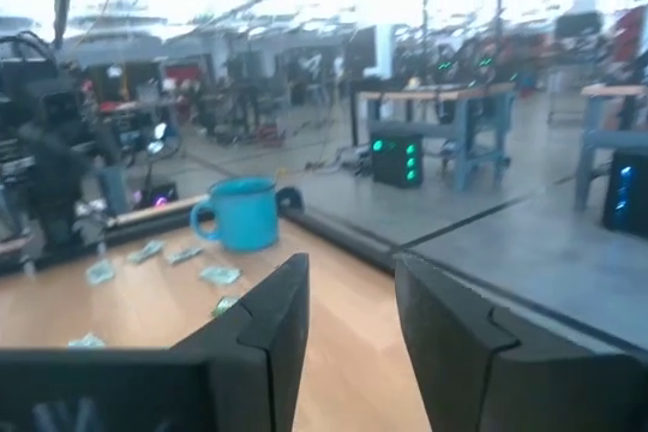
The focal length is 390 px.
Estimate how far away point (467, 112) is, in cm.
327.9
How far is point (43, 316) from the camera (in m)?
0.49
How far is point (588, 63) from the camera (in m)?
3.57
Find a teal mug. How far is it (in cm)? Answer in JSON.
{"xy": [239, 215], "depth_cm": 60.3}
